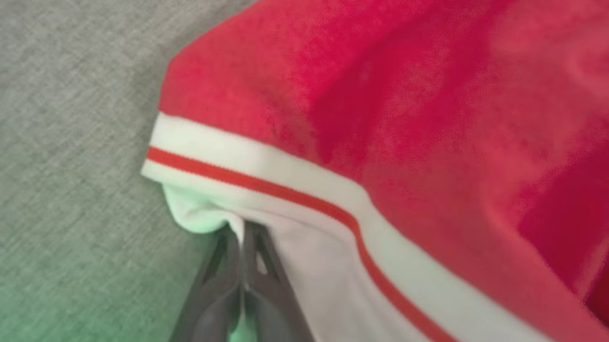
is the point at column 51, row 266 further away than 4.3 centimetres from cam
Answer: yes
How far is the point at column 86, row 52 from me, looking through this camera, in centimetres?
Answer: That's 8.3 centimetres.
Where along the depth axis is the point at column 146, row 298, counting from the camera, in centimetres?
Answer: Depth: 7.5 centimetres.
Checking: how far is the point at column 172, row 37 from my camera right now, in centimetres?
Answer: Roughly 9.4 centimetres.
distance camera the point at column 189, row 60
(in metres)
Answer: Estimated at 0.089 metres.
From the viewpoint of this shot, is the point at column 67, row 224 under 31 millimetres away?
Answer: no
